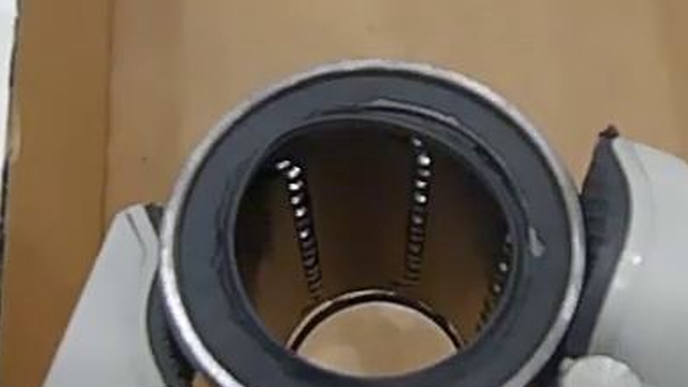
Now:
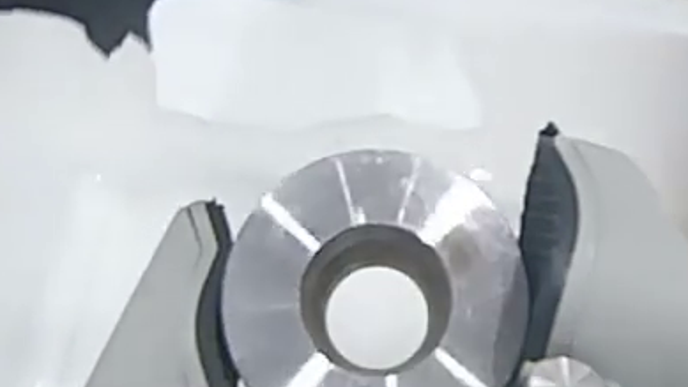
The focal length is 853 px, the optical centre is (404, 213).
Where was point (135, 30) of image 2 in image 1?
out of view
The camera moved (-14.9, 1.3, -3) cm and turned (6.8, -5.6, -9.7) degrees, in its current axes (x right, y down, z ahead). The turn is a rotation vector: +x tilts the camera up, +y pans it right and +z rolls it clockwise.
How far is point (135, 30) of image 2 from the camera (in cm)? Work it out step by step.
Same point in image 1: out of view, so can't triangulate
Estimated depth ≈ 18.3 cm
